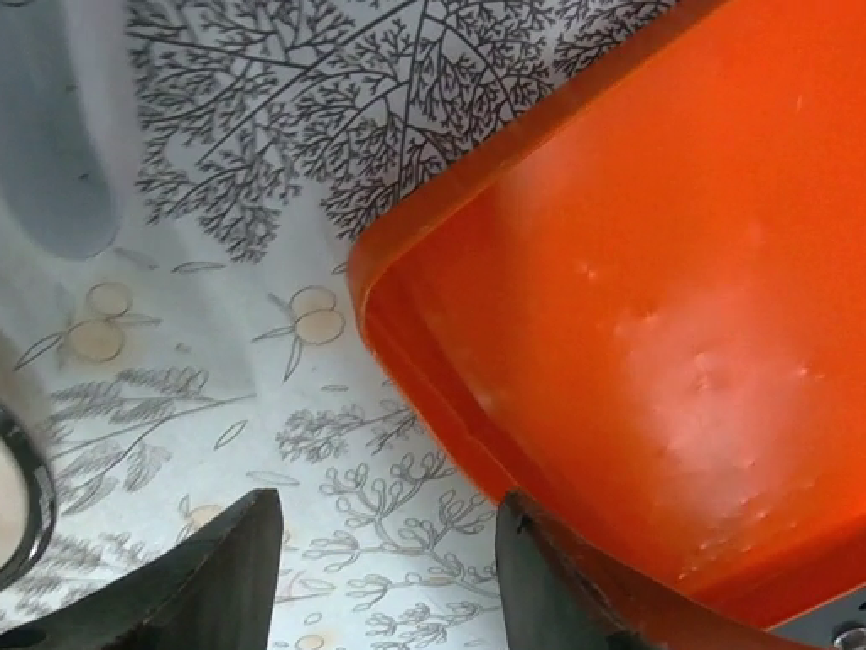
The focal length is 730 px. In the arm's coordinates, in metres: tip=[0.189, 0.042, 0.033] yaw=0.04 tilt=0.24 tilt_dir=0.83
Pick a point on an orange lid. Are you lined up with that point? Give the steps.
Orange lid: pixel (728, 303)
Where the gripper would land: (361, 397)
Error right in the picture ≈ 0.089 m
Error up in the picture ≈ 0.017 m
Picture right, in the arm's axes = (cos(yaw), sin(yaw)) = (cos(0.04), sin(0.04)) = (0.999, 0.040)
Picture up, in the arm's axes = (-sin(yaw), cos(yaw)) = (-0.040, 0.999)
Move = error right · picture right + error up · picture up = 0.089 · (0.999, 0.040) + 0.017 · (-0.040, 0.999) = (0.088, 0.021) m
Target = tip + move = (0.189, 0.042) + (0.088, 0.021) = (0.277, 0.063) m
Length of the move = √(0.088² + 0.021²) = 0.090 m
Lined up (within 0.02 m)? 0.090 ≥ 0.02, so no
